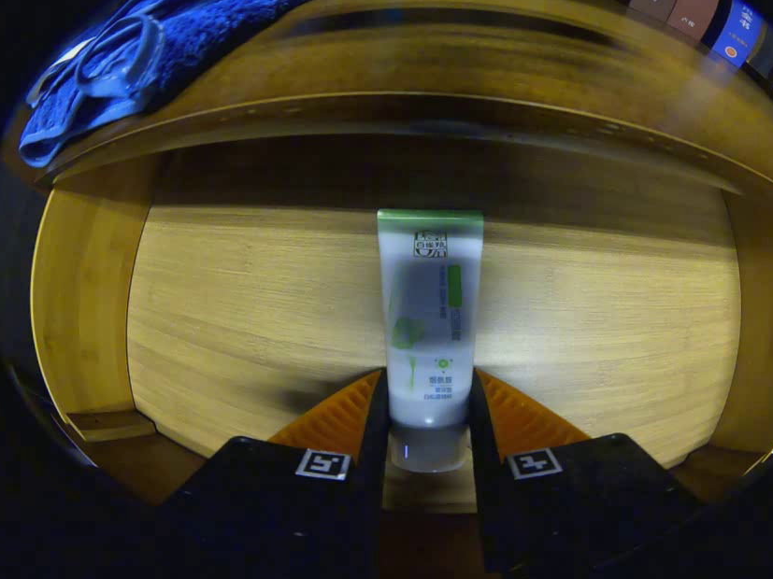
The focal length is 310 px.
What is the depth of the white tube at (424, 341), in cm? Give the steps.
Actual size ≈ 3.5 cm
Endpoints: (386, 341), (474, 343)
Size in the image = √((474 − 386)² + (343 − 341)²) = 88 px
Depth = focal length × actual size / size in the image = 310 × 3.5 / 88 = 12.3 cm
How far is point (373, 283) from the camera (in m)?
0.160
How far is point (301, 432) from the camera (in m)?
0.081
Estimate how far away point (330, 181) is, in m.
0.167
